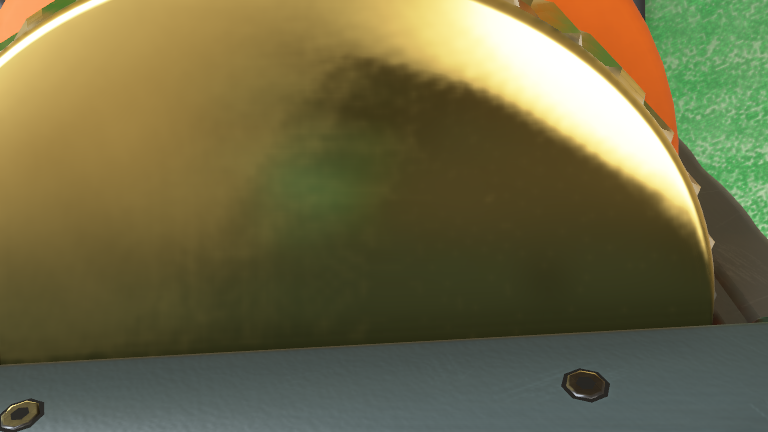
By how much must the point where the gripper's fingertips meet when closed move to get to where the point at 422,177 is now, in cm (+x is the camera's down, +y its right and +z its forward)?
(2.7, 1.3, -13.5)

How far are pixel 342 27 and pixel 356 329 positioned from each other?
0.034 metres

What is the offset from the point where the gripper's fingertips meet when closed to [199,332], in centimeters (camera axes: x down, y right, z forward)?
(4.4, -1.2, -12.5)

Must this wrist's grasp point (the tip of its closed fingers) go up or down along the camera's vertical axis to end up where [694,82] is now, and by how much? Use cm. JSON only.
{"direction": "up", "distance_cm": 7.0}

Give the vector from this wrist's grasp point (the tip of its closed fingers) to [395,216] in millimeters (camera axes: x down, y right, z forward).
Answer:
(31, 10, -132)

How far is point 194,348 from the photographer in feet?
0.269

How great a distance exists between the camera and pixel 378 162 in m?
0.070

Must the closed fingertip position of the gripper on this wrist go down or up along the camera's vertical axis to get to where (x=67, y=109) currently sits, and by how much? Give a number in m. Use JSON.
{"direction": "down", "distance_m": 0.020}

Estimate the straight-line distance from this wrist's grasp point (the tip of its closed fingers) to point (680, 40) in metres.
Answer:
0.397

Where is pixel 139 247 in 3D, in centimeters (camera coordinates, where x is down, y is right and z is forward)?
(0.3, -2.6, 7.5)

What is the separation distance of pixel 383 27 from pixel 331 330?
35mm

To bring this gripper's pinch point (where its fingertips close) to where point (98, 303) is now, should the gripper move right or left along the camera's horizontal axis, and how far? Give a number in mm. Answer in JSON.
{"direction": "left", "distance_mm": 23}

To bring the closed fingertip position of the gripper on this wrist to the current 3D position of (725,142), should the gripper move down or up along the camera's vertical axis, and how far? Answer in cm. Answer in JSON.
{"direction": "up", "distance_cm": 2.7}

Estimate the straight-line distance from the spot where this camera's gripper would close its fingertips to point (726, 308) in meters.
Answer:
0.128

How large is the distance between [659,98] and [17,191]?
8.1cm

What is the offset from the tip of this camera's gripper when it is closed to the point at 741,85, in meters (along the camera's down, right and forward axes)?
(-0.068, 0.278, 0.330)

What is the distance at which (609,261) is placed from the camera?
77 mm

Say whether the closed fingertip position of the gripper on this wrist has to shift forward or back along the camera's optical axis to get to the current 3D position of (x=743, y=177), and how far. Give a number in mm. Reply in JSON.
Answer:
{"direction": "forward", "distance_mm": 370}

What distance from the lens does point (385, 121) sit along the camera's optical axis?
0.224ft

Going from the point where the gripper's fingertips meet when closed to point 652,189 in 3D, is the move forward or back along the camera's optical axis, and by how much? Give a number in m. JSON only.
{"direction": "back", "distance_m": 0.134}
